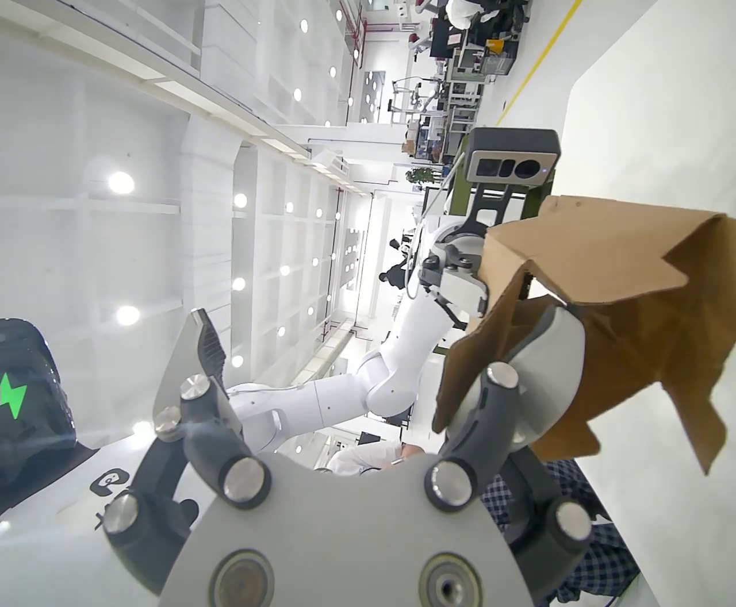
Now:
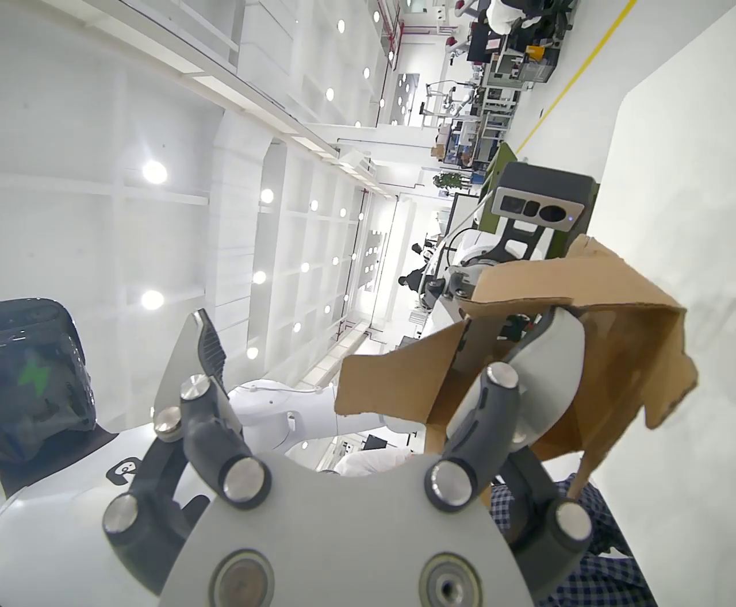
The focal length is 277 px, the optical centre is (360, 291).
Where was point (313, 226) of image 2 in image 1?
[290, 228]
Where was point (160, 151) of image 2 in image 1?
[125, 161]
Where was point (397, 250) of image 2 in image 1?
[376, 247]
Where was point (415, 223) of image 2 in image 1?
[391, 219]
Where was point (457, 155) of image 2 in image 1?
[428, 150]
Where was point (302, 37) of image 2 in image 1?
[265, 38]
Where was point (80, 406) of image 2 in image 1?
[58, 425]
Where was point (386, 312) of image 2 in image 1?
[370, 309]
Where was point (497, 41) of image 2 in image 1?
[457, 36]
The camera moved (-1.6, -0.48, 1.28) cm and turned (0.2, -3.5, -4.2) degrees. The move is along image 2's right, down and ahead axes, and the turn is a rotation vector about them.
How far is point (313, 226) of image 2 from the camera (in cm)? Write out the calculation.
Match in image 1: (290, 228)
Lens distortion: small
With the camera's turn undone = (290, 228) rotated by (-0.2, 3.5, 4.2) degrees = (312, 226)
Disparity in x = 312 - 313 = -1 px, too small to triangulate
Depth by eye ≈ 597.6 cm
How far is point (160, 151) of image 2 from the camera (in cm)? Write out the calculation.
Match in image 1: (125, 161)
Lens distortion: too large to triangulate
Depth by eye ≈ 342.1 cm
